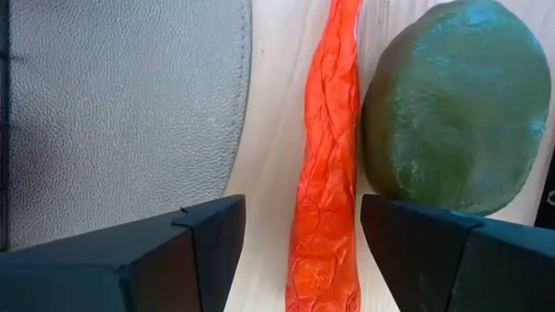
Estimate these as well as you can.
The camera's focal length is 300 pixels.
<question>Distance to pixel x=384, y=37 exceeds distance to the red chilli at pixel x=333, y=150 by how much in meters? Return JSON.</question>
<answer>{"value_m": 0.024}</answer>
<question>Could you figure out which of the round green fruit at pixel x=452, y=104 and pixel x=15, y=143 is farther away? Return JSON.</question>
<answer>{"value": "pixel x=15, y=143"}</answer>
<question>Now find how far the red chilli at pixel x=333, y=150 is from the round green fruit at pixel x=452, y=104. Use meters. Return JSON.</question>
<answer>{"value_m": 0.041}</answer>
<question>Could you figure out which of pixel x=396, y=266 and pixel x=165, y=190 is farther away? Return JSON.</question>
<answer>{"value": "pixel x=165, y=190"}</answer>
